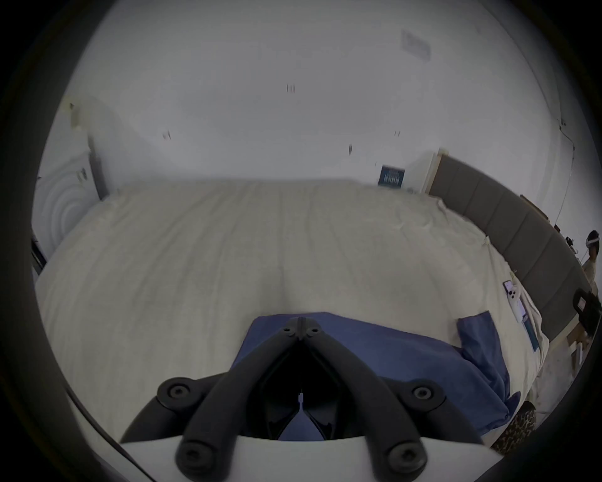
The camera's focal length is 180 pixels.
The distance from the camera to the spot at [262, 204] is 59 cm.
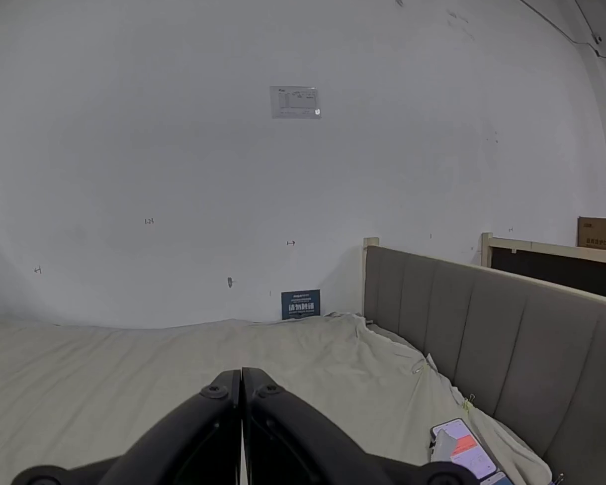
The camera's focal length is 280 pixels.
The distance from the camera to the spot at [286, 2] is 115 cm.
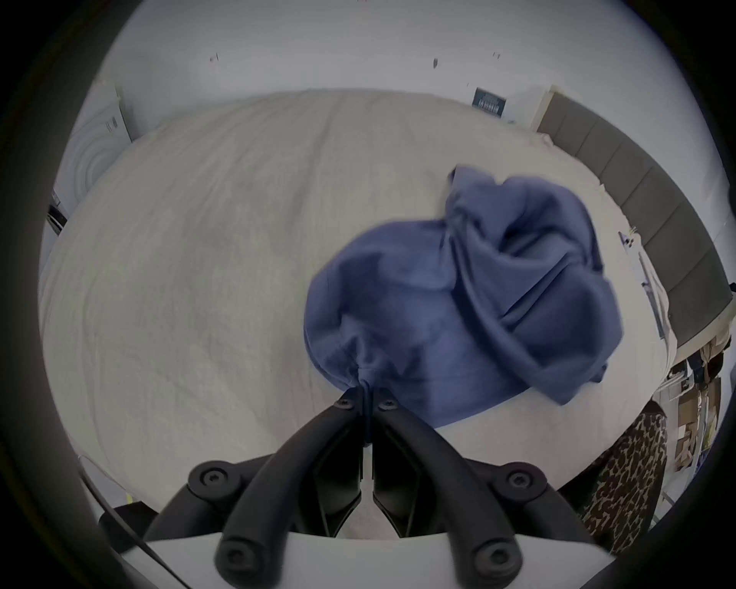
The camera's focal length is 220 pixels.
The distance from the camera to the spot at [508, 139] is 43 cm.
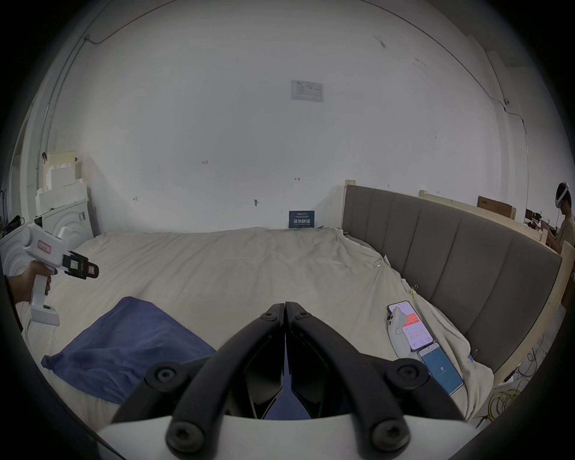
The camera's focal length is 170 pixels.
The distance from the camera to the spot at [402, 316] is 32 cm.
